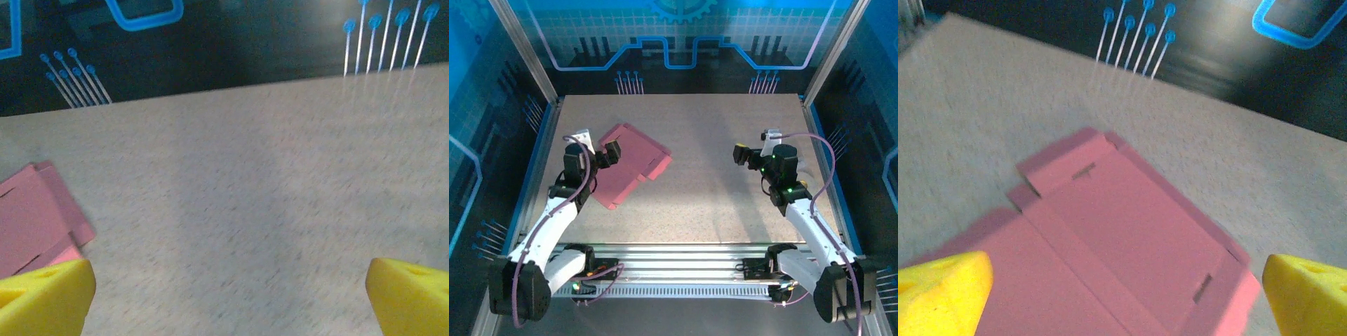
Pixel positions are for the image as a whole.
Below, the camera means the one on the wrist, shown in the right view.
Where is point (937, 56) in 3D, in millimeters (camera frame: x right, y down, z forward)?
(-270, -161, 393)

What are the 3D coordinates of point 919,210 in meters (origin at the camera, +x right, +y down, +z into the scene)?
(-0.199, 0.043, 0.266)

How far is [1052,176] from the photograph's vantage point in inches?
13.15

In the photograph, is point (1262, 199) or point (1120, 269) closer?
point (1120, 269)

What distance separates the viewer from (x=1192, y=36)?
0.47 meters

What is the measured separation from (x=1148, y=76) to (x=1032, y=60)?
0.704 feet

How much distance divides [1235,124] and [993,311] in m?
0.48

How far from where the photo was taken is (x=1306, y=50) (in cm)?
46.9

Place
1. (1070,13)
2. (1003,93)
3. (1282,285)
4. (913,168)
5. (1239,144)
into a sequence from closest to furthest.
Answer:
(1282,285) < (913,168) < (1003,93) < (1070,13) < (1239,144)

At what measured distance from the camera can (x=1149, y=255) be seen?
311 millimetres

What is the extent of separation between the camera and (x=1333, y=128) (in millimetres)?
596

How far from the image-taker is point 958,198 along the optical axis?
0.932 feet

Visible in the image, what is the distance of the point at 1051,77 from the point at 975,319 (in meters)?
0.41

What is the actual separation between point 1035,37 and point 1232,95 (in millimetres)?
392

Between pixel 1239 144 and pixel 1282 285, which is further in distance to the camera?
pixel 1239 144

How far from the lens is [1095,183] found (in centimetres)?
34.5

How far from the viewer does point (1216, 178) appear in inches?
16.49
